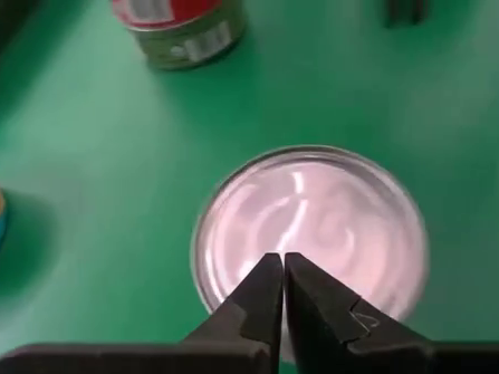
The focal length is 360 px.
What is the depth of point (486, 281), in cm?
14.4
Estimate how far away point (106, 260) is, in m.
0.19
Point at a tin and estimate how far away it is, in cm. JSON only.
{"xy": [181, 46], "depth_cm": 22.0}
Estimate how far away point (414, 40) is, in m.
0.21
